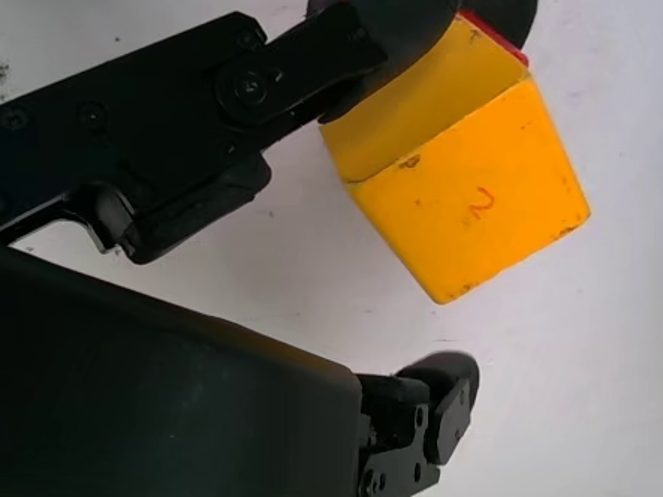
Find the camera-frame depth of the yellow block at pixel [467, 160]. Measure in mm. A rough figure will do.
130 millimetres
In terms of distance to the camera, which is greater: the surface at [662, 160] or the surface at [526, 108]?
The surface at [662, 160]
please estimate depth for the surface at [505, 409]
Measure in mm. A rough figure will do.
378 millimetres
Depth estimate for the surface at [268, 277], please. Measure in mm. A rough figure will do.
269 millimetres
